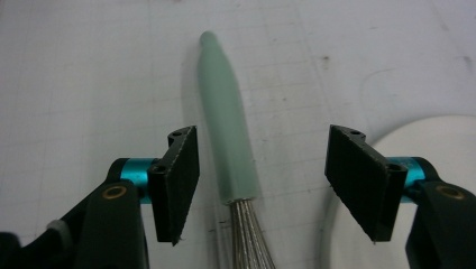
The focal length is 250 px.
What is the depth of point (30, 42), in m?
0.19
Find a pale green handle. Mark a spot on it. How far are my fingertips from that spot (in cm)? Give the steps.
Where the fingertips would meet: pixel (257, 148), depth: about 11.2 cm
Pale green handle: pixel (237, 174), depth: about 15.2 cm
Forward = object depth - fingertip depth = 15.2 - 11.2 = 4.0 cm
Right of the fingertips: about -0.9 cm
Down from the fingertips: about 1.8 cm
Total distance = sqrt(forward^2 + right^2 + down^2) = sqrt(4.0^2 + (-0.9)^2 + 1.8^2) = 4.5 cm
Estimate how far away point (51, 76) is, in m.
0.18
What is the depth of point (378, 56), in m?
0.20
